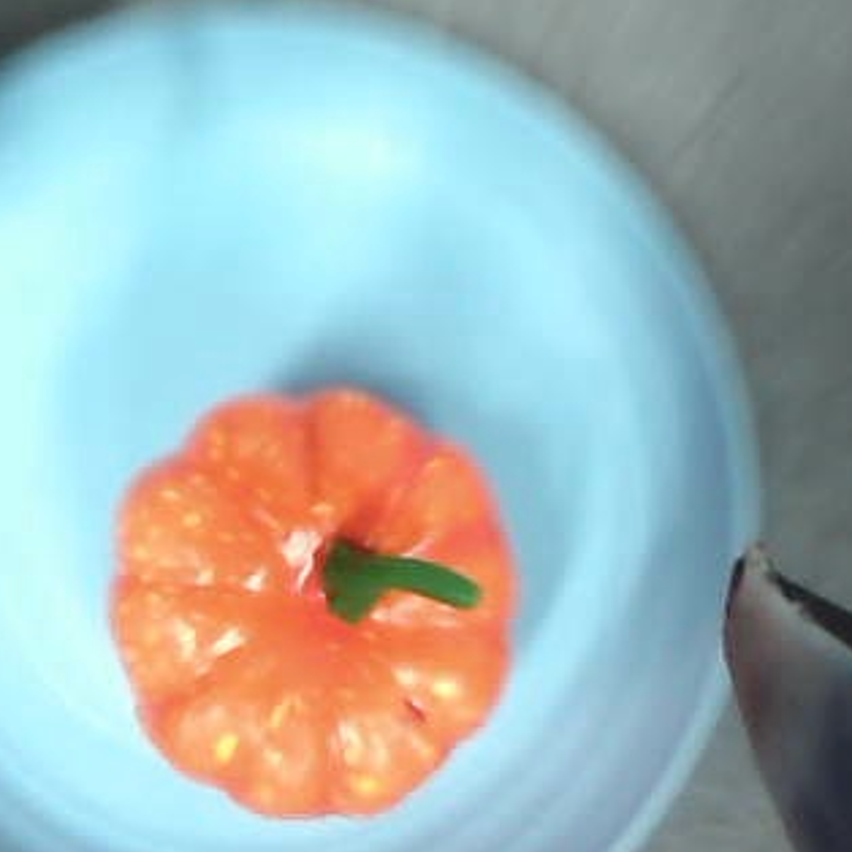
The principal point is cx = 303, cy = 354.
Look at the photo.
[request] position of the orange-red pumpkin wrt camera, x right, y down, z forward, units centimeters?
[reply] [0.1, 4.2, 21.0]
